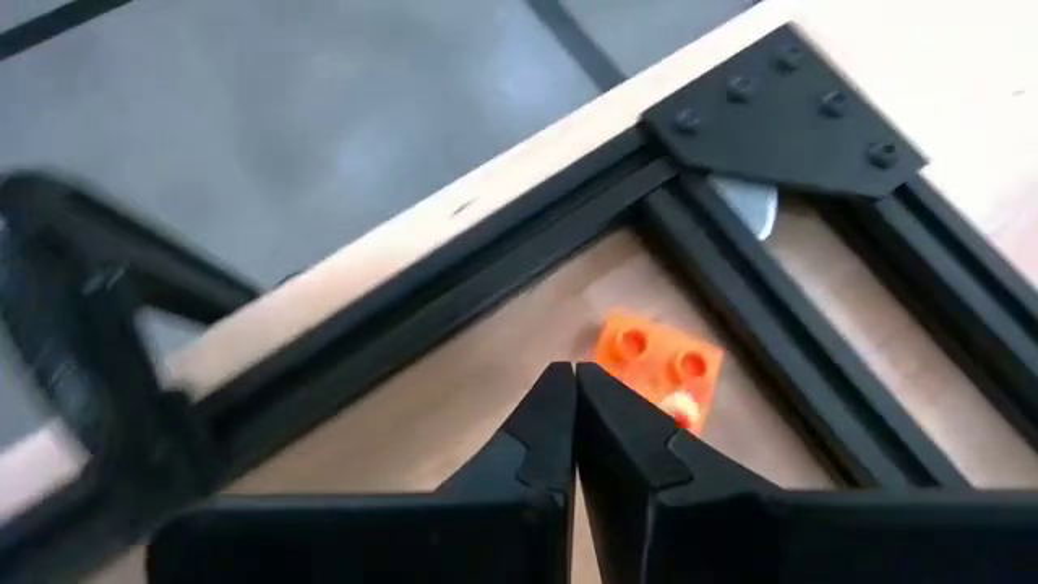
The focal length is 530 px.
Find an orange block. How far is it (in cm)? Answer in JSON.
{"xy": [657, 360], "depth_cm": 14.4}
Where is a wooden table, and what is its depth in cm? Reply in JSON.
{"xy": [488, 365], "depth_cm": 15.6}
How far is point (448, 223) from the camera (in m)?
0.159
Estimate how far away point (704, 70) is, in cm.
18.2
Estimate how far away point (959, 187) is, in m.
0.175
